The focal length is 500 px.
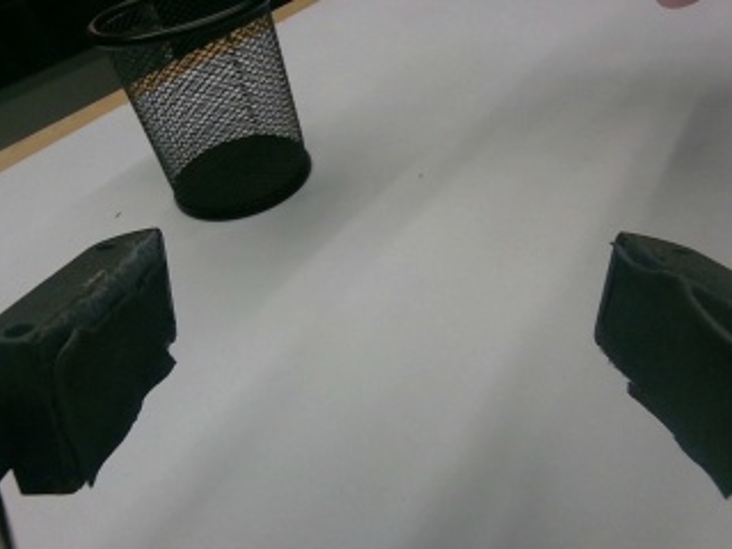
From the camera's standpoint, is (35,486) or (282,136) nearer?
(35,486)

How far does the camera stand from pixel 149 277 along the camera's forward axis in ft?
0.282

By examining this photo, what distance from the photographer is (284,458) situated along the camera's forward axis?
167 millimetres

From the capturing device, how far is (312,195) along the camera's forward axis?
0.278 m

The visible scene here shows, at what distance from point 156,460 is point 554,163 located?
0.234 meters

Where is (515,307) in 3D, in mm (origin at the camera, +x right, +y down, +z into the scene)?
(60, 13, 201)

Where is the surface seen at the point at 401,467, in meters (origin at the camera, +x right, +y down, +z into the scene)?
(0.011, 0.062, 0.160)

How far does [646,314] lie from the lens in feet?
0.279

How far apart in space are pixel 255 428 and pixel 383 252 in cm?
10.0

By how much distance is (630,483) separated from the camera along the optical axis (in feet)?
0.482

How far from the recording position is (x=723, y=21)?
35.9 cm

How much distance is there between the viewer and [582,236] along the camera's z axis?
224 millimetres

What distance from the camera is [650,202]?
0.766ft

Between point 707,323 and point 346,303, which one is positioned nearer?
point 707,323

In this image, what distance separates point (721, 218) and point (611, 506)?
0.480ft

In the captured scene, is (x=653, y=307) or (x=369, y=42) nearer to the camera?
(x=653, y=307)

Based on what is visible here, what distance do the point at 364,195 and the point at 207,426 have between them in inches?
5.72
